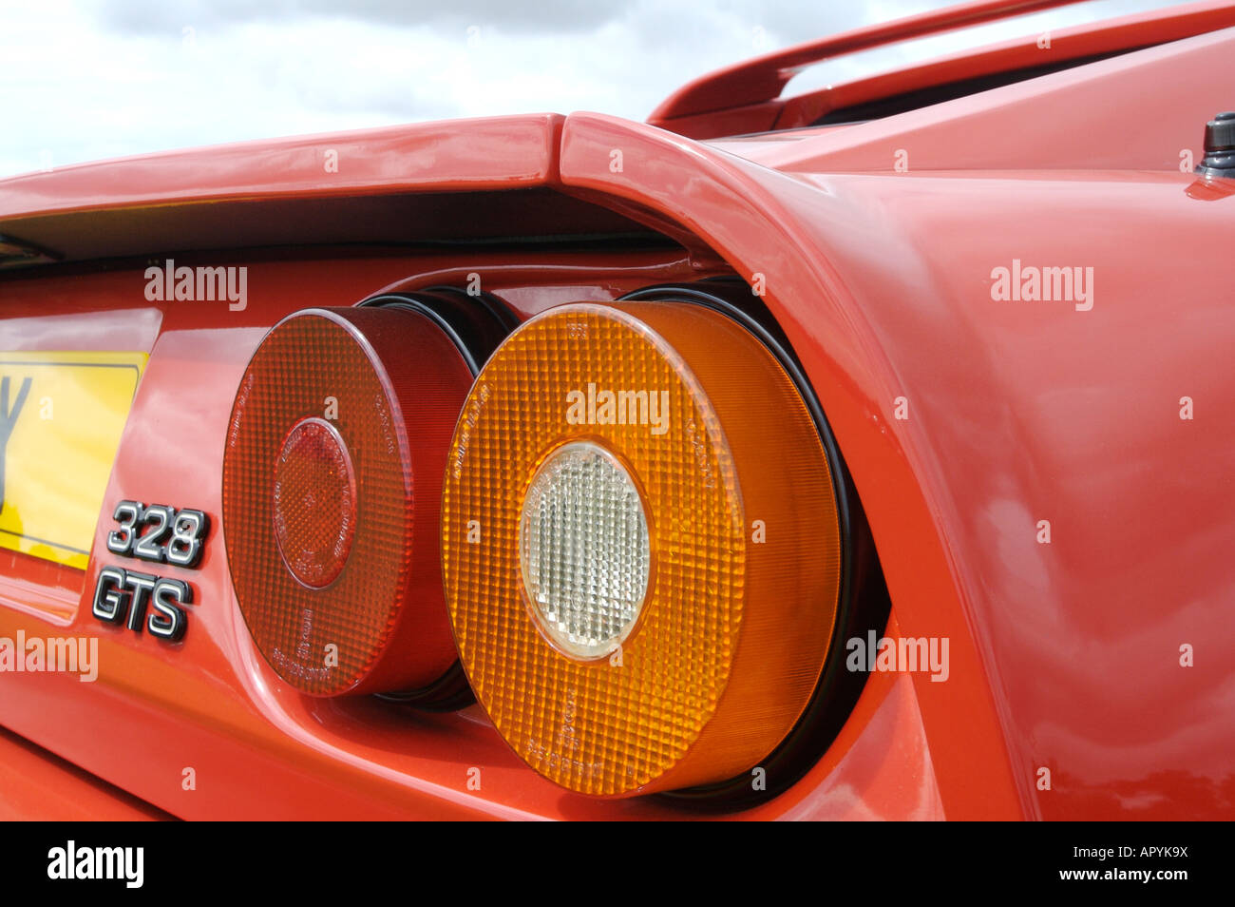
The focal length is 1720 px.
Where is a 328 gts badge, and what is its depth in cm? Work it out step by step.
Position in the image: (151, 588)
Edges: (135, 630), (165, 506)
Span in pixels = √((165 − 135)² + (630 − 506)²) = 128 px
Actual span ≈ 6.1 cm
Depth = focal length × actual span / span in pixels = 1720 × 6.1 / 128 = 82.0 cm
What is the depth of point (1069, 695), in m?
0.560
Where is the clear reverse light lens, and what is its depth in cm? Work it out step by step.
Position in the image: (583, 550)
Edges: (579, 441), (591, 656)
Span in pixels = √((591 − 579)² + (656 − 441)²) = 215 px
Actual span ≈ 7.4 cm
Depth = focal length × actual span / span in pixels = 1720 × 7.4 / 215 = 59.2 cm
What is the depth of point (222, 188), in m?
0.730
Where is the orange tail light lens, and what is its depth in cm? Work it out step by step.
Position in the image: (638, 548)
Edges: (620, 306), (657, 788)
Span in pixels = √((657 − 620)² + (788 − 306)²) = 483 px
Actual span ≈ 16.5 cm
Depth = focal length × actual span / span in pixels = 1720 × 16.5 / 483 = 58.8 cm
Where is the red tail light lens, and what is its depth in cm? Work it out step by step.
Position in the image: (342, 499)
Edges: (338, 692), (350, 310)
Span in pixels = √((350 − 338)² + (692 − 310)²) = 382 px
Actual span ≈ 15.4 cm
Depth = focal length × actual span / span in pixels = 1720 × 15.4 / 382 = 69.3 cm
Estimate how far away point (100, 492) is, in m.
0.873
